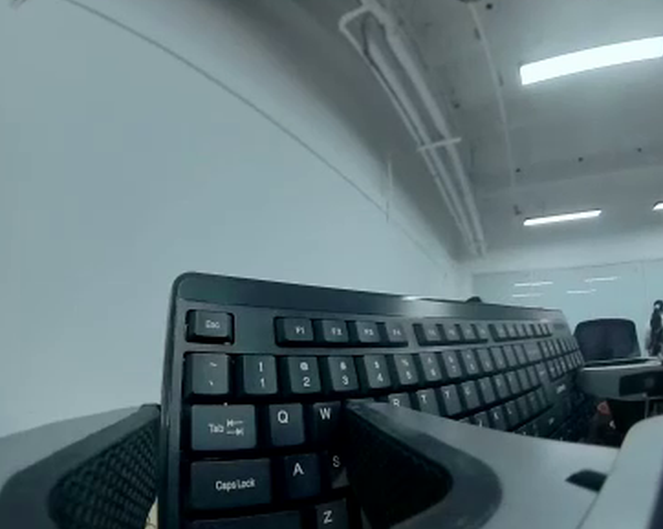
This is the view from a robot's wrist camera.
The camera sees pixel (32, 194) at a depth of 42.2 centimetres.
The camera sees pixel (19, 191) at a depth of 39.2 centimetres.
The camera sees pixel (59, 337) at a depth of 46.5 centimetres.
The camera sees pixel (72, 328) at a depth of 49.6 centimetres.
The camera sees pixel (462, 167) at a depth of 263.4 centimetres.
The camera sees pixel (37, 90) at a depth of 41.1 centimetres.
